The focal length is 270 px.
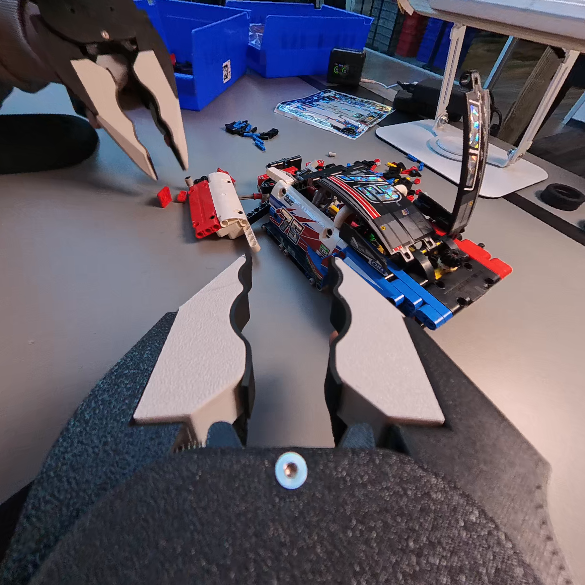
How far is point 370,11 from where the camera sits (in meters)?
4.21

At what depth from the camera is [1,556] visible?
10.8cm

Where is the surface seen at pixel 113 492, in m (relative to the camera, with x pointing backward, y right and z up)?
(-0.049, -0.032, -0.035)

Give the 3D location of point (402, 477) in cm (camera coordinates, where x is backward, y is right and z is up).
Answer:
(-5.0, 2.0, -3.4)

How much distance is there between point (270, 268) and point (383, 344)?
16.5cm

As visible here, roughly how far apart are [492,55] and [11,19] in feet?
19.22

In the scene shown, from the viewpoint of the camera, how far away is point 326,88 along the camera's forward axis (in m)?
0.58

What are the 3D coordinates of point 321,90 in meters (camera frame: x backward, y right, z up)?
(-0.563, 0.061, 0.439)

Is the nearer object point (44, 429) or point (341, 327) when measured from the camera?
point (341, 327)

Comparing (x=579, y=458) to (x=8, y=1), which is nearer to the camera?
(x=579, y=458)

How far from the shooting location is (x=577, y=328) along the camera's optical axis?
220mm

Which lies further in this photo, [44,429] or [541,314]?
[541,314]

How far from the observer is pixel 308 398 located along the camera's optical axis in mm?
171

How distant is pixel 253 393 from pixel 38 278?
20.5 centimetres

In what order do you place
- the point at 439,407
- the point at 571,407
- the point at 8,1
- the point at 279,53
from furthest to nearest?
the point at 279,53
the point at 8,1
the point at 571,407
the point at 439,407

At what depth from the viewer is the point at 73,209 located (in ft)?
0.87

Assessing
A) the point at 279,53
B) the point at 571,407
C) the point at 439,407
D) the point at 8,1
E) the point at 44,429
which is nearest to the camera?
the point at 439,407

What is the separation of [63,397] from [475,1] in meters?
0.52

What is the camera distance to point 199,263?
234 millimetres

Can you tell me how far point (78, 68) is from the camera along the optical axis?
214 mm

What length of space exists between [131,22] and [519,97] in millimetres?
2678

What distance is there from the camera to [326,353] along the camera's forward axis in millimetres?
191

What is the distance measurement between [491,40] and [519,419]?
246.22 inches
